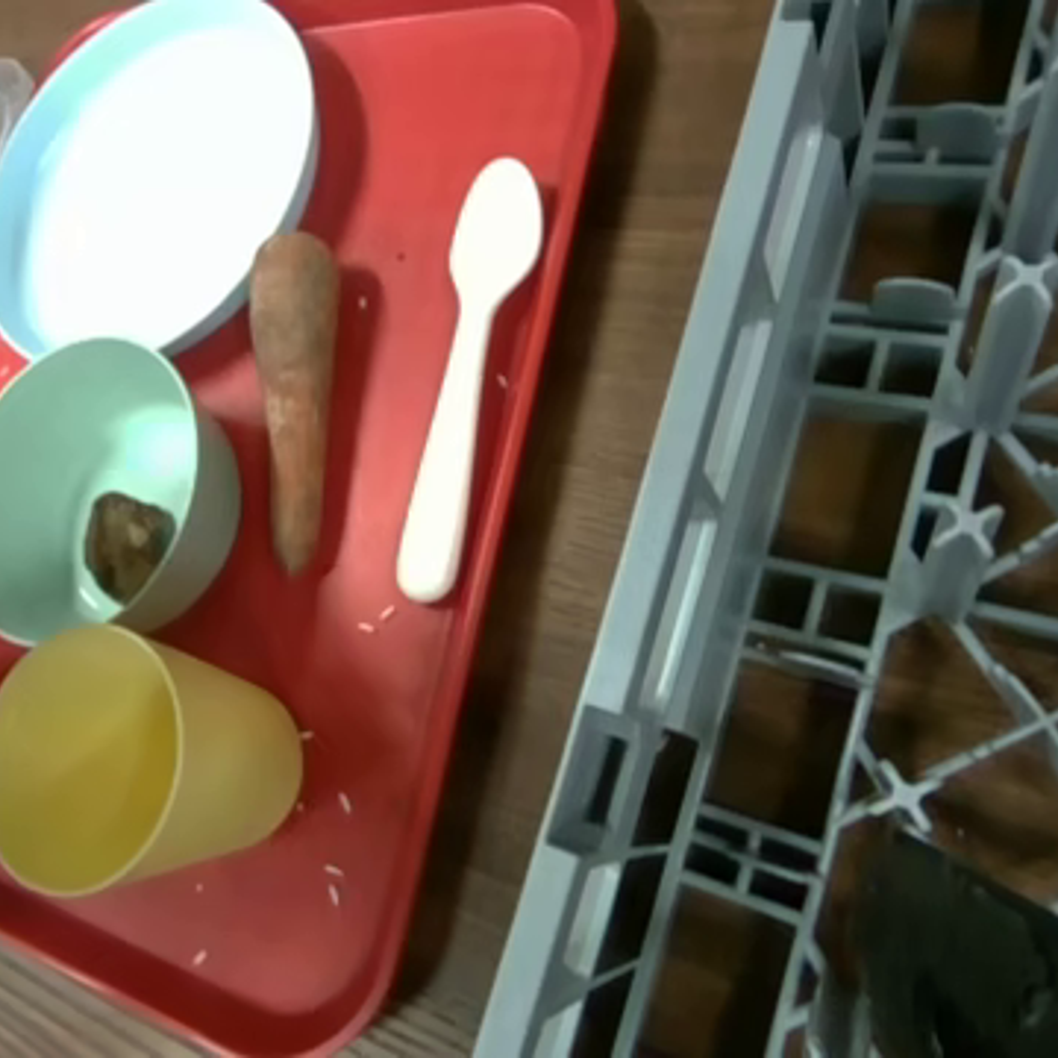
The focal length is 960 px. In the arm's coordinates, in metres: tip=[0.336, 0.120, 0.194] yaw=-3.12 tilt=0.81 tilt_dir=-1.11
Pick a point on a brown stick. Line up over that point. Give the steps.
Brown stick: at (298, 398)
Spot straight below the gripper: (681, 833)
Error right in the picture ~ -0.123 m
Error up in the picture ~ 0.147 m
Picture right, in the arm's axes = (cos(yaw), sin(yaw)) = (cos(-3.12), sin(-3.12)) = (-1.000, -0.022)
Picture up, in the arm's axes = (-sin(yaw), cos(yaw)) = (0.022, -1.000)
Move = error right * picture right + error up * picture up = -0.123 * (-1.000, -0.022) + 0.147 * (0.022, -1.000) = (0.126, -0.144) m
Goal = tip + move = (0.336, 0.120) + (0.126, -0.144) = (0.462, -0.024) m
Distance to move = sqrt(0.126**2 + (-0.144)**2) = 0.191 m
Already lined up (within 0.02 m)? 0.191 >= 0.02, so no
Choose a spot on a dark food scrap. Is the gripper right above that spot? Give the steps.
Dark food scrap: at (130, 530)
Spot straight below the gripper: (681, 833)
Error right in the picture ~ -0.197 m
Error up in the picture ~ 0.106 m
Picture right, in the arm's axes = (cos(yaw), sin(yaw)) = (cos(-3.12), sin(-3.12)) = (-1.000, -0.022)
Picture up, in the arm's axes = (-sin(yaw), cos(yaw)) = (0.022, -1.000)
Move = error right * picture right + error up * picture up = -0.197 * (-1.000, -0.022) + 0.106 * (0.022, -1.000) = (0.199, -0.102) m
Goal = tip + move = (0.336, 0.120) + (0.199, -0.102) = (0.535, 0.018) m
Distance to move = sqrt(0.199**2 + (-0.102)**2) = 0.224 m
Lined up (within 0.02 m)? 0.224 >= 0.02, so no
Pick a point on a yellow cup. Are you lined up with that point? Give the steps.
Yellow cup: at (130, 771)
Spot straight below the gripper: (681, 833)
Error right in the picture ~ -0.173 m
Error up in the picture ~ 0.016 m
Picture right, in the arm's axes = (cos(yaw), sin(yaw)) = (cos(-3.12), sin(-3.12)) = (-1.000, -0.022)
Picture up, in the arm's axes = (-sin(yaw), cos(yaw)) = (0.022, -1.000)
Move = error right * picture right + error up * picture up = -0.173 * (-1.000, -0.022) + 0.016 * (0.022, -1.000) = (0.173, -0.012) m
Goal = tip + move = (0.336, 0.120) + (0.173, -0.012) = (0.509, 0.108) m
Distance to move = sqrt(0.173**2 + (-0.012)**2) = 0.173 m
Lined up (within 0.02 m)? 0.173 >= 0.02, so no
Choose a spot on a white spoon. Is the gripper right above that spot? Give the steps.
White spoon: at (465, 365)
Spot straight below the gripper: (681, 833)
Error right in the picture ~ -0.063 m
Error up in the picture ~ 0.152 m
Picture right, in the arm's axes = (cos(yaw), sin(yaw)) = (cos(-3.12), sin(-3.12)) = (-1.000, -0.022)
Picture up, in the arm's axes = (-sin(yaw), cos(yaw)) = (0.022, -1.000)
Move = error right * picture right + error up * picture up = -0.063 * (-1.000, -0.022) + 0.152 * (0.022, -1.000) = (0.066, -0.151) m
Goal = tip + move = (0.336, 0.120) + (0.066, -0.151) = (0.402, -0.031) m
Distance to move = sqrt(0.066**2 + (-0.151)**2) = 0.165 m
Lined up (within 0.02 m)? 0.165 >= 0.02, so no
